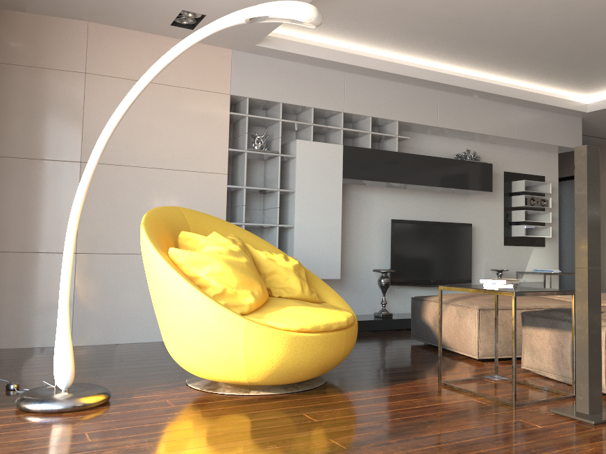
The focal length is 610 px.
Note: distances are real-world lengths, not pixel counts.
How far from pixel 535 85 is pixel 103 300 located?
16.5 ft

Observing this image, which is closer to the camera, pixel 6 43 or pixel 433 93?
pixel 6 43

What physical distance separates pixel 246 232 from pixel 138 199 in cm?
123

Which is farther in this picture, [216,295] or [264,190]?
[264,190]

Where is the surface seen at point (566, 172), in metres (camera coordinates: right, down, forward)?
(4.35, -0.89, 9.75)

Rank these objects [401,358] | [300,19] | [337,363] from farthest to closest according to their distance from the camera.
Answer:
[401,358] > [337,363] > [300,19]

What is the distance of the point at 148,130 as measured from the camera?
5.05m

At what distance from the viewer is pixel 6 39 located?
4720 millimetres

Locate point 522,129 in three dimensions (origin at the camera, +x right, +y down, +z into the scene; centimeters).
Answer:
(255, -114, 688)

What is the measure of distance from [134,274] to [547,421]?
3.38m

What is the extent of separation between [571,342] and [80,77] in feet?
13.1

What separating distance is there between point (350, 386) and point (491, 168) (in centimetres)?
403

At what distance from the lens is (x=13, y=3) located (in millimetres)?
4604

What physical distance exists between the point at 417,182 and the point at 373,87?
1.06 meters

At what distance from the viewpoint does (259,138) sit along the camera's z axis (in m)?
5.53

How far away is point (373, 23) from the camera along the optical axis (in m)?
5.09

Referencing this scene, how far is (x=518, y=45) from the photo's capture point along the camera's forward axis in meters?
5.44

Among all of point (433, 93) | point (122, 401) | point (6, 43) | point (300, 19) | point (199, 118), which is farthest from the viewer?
point (433, 93)

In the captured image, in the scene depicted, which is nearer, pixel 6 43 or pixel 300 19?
pixel 300 19

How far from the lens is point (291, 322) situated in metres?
3.07

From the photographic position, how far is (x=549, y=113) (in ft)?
23.2

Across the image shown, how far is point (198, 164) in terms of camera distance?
522 centimetres

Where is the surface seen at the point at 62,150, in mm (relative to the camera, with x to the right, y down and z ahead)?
(-1813, -581, 4796)
